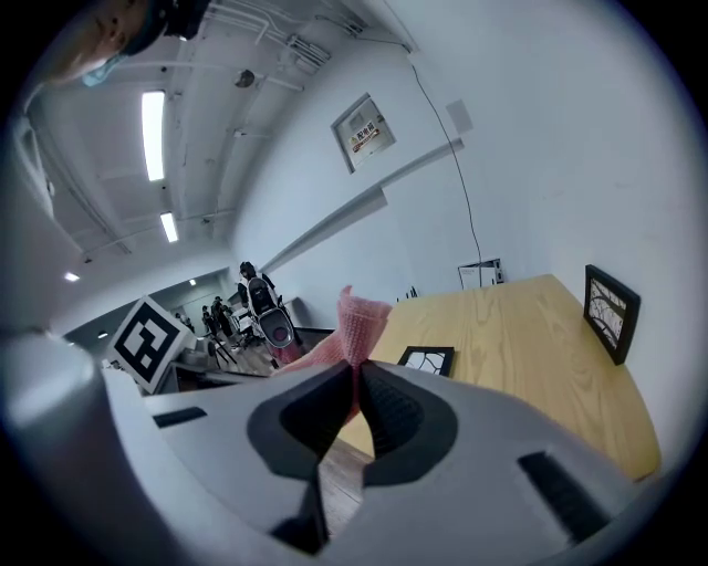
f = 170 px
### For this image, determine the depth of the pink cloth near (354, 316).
The depth is 10.4 centimeters.

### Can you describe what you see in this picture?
A gripper with dark fingers appears to hold a pink cloth beside a wooden table with black-framed items on it, in a white-walled room with ceiling lights and equipment in the background.

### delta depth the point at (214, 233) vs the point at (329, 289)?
The gap is 175.9 centimeters.

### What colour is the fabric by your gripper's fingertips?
Pink

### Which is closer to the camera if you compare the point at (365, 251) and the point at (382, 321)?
The point at (382, 321) is nearer.

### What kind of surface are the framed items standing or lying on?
A light wooden tabletop

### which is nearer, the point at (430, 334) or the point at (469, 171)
The point at (430, 334), it seems.

